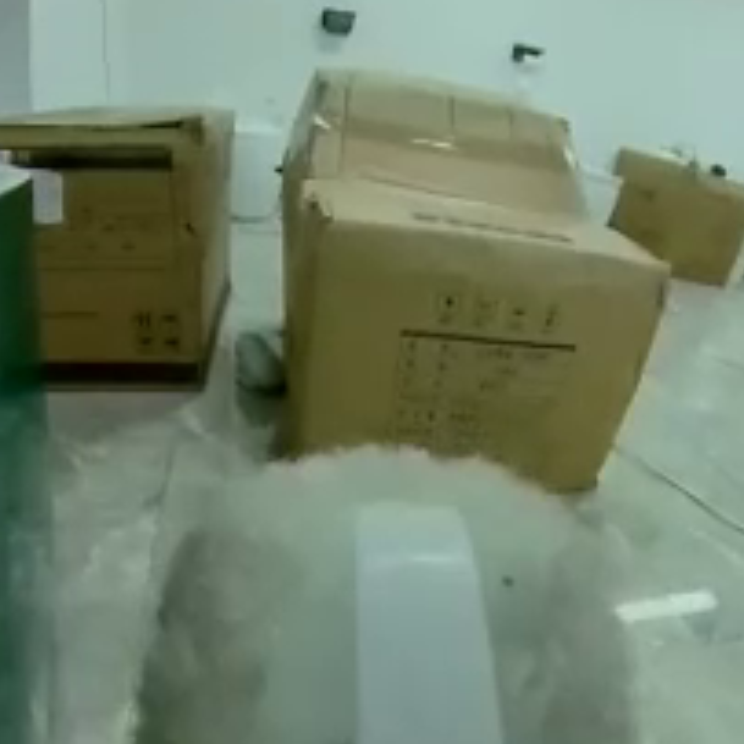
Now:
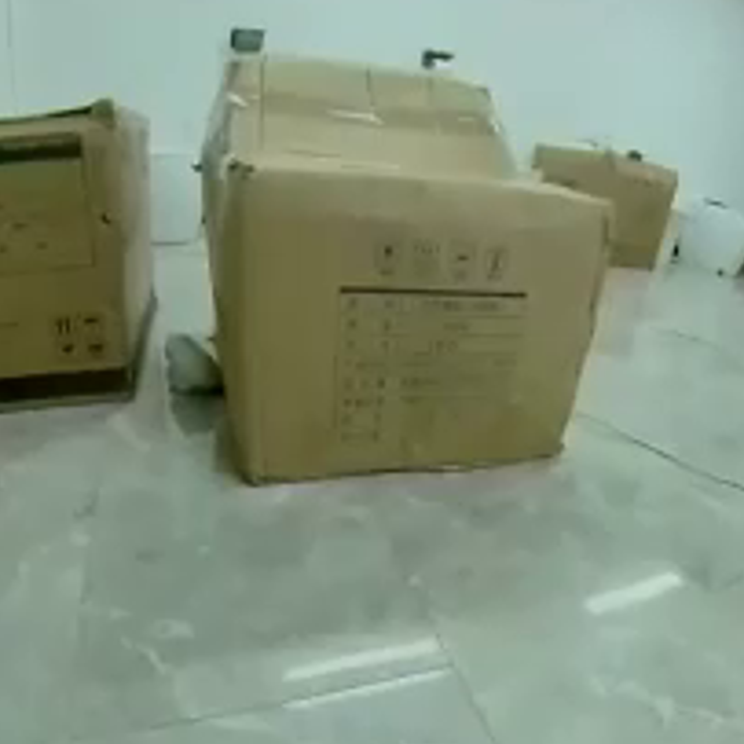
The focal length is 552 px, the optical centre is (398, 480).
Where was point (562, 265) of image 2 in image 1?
[614, 322]
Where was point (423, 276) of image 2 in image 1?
[479, 325]
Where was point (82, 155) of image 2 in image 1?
[171, 169]
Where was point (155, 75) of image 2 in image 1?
[244, 49]
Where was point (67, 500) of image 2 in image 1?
[139, 489]
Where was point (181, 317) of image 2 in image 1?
[252, 307]
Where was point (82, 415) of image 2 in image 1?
[155, 403]
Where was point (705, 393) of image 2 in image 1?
out of view
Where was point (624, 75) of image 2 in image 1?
[716, 84]
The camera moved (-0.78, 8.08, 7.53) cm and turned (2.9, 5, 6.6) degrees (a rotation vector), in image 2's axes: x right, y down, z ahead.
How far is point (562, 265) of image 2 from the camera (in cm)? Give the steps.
Same point in image 1: (614, 322)
Lens distortion: too large to triangulate
Estimated depth ≈ 75.5 cm
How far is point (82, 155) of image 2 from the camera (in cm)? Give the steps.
Same point in image 1: (171, 169)
Lens distortion: too large to triangulate
Estimated depth ≈ 73.8 cm
